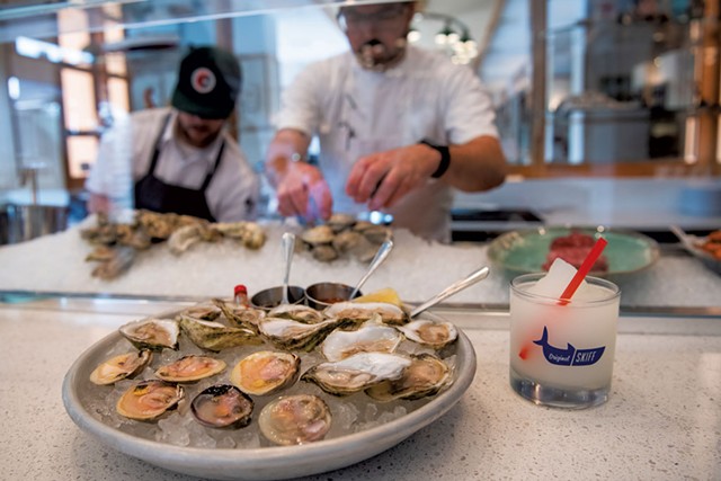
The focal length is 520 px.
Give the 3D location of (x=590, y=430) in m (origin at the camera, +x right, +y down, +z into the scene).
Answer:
(0.21, 0.17, 0.48)

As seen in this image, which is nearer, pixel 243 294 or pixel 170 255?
pixel 243 294

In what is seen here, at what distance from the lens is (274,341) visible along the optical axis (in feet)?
1.66

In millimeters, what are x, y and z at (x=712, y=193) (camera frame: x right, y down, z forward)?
(1488, -200, 2201)

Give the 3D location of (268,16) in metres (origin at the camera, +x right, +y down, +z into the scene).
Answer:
(-0.20, -0.50, 1.16)

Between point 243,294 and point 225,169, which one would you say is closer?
point 243,294

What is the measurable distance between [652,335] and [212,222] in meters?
0.89

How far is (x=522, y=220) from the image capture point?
2105 millimetres

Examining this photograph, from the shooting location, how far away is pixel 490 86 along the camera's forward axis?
220 centimetres

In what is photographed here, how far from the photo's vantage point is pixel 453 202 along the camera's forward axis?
1486 millimetres

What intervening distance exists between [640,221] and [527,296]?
6.30 ft

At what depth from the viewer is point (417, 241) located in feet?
3.40

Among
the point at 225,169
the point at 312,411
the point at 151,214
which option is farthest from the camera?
the point at 225,169

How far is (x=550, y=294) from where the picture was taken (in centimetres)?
52

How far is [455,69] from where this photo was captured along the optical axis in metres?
1.37

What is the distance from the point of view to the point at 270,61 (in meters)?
1.62

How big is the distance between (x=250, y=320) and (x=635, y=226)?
1.85m

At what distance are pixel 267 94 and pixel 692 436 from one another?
4.85 ft

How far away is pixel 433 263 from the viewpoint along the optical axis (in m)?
0.95

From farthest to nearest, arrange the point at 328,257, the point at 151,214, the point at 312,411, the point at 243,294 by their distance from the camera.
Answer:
the point at 151,214 → the point at 328,257 → the point at 243,294 → the point at 312,411

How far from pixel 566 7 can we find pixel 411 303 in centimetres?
195

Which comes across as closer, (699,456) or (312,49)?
(699,456)

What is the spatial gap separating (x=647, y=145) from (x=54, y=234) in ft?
7.70
